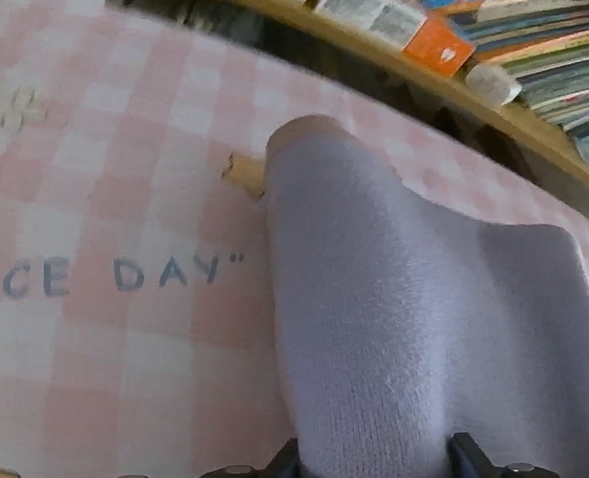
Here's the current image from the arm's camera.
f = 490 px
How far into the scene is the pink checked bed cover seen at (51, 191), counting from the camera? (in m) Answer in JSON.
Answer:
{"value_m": 0.206}
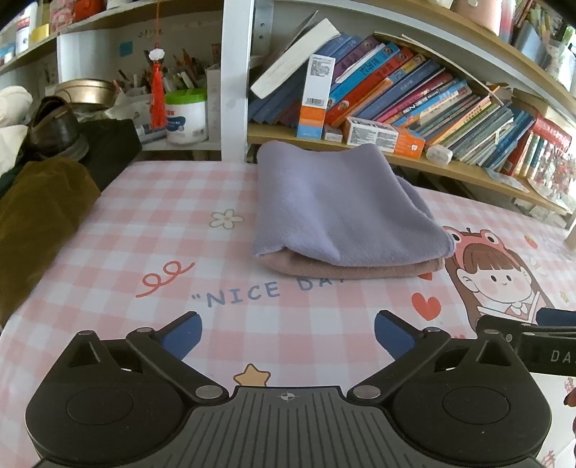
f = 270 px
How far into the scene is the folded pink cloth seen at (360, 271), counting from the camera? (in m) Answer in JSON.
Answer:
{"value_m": 0.252}
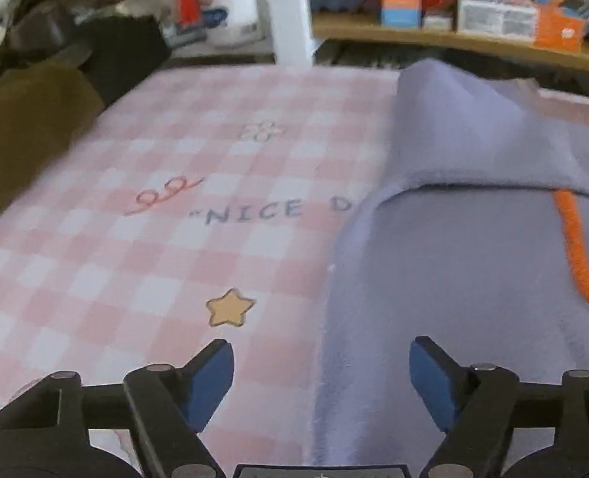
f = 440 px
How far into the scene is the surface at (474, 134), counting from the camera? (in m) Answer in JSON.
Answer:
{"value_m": 0.301}
